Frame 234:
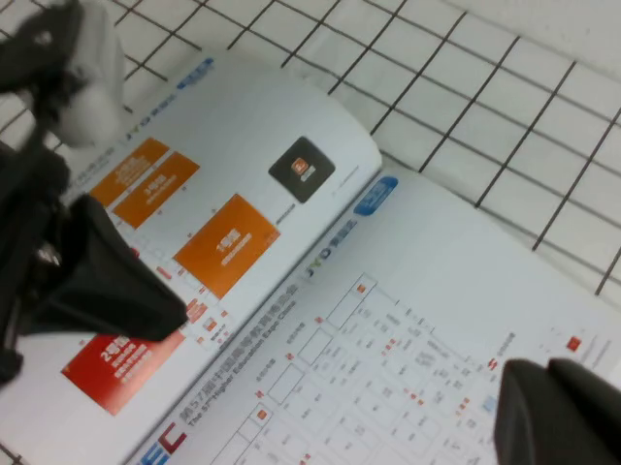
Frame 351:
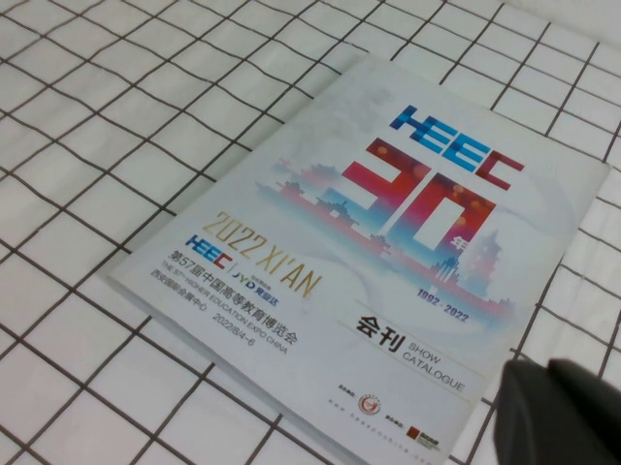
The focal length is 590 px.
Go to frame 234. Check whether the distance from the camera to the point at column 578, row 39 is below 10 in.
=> no
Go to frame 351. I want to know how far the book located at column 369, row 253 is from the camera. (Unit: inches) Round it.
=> 15 in
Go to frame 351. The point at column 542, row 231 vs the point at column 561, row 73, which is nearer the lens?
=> the point at column 542, row 231
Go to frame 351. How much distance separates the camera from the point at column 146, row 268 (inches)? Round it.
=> 14 in
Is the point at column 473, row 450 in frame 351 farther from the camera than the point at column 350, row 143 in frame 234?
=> no
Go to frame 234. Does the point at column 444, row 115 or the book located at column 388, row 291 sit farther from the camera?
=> the point at column 444, row 115
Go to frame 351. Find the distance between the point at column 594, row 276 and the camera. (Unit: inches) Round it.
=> 16 in
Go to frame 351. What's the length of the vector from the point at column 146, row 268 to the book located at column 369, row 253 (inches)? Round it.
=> 5 in
